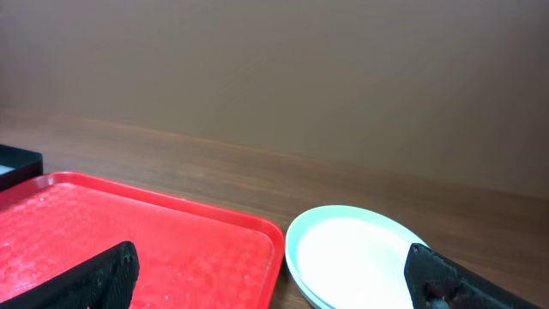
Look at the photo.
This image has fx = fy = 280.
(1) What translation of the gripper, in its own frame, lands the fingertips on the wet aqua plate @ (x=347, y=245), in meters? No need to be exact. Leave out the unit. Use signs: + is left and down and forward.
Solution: (-0.10, +0.20, +0.22)
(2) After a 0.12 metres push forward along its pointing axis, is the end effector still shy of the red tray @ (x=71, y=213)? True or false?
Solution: True.
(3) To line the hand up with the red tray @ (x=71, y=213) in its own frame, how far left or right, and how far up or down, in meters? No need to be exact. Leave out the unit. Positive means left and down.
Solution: (+0.28, +0.16)
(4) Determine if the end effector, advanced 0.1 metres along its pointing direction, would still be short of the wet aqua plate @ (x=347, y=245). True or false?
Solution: True.
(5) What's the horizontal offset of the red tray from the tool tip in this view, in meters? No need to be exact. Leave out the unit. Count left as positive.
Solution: +0.28
